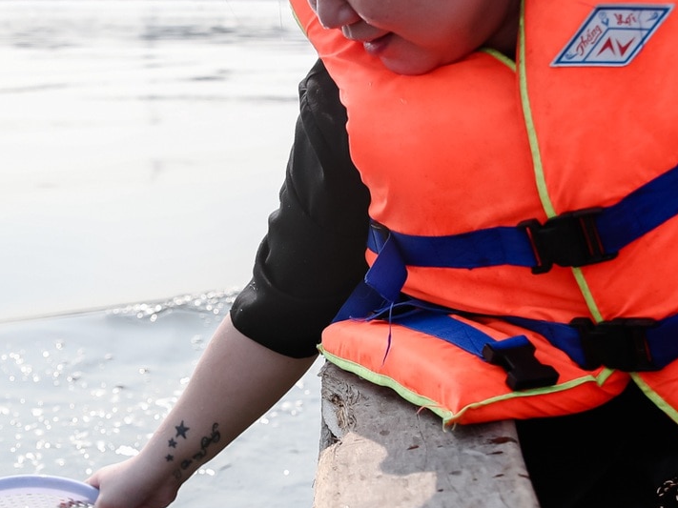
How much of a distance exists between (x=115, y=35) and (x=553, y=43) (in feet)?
84.5

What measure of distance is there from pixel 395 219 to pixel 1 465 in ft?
7.56

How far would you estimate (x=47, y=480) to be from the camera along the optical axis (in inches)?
85.1

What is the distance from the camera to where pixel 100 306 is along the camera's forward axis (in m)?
5.37

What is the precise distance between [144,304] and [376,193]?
11.8 ft

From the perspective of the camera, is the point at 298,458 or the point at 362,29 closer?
the point at 362,29

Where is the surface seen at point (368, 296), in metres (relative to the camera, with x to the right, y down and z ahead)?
(0.05, 0.08, 2.05)

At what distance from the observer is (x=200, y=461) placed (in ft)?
6.90

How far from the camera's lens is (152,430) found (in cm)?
411

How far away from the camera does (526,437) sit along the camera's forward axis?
180 centimetres

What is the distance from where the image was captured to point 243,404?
2.11 metres

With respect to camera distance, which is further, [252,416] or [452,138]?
[252,416]

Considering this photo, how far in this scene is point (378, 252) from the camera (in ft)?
6.71

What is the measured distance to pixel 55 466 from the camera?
12.2ft

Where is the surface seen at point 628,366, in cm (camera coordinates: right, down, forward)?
(43, 17, 173)

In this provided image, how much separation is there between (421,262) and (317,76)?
443mm

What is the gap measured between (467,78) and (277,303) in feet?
1.77

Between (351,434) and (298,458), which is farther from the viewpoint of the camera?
(298,458)

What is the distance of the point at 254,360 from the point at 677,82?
34.5 inches

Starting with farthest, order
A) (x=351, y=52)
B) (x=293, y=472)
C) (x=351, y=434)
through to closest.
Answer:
1. (x=293, y=472)
2. (x=351, y=52)
3. (x=351, y=434)

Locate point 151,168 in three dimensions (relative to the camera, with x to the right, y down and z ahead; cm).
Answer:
(-146, -66, 864)

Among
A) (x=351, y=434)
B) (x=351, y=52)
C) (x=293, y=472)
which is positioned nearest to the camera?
(x=351, y=434)

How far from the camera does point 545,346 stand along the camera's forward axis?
5.82 ft
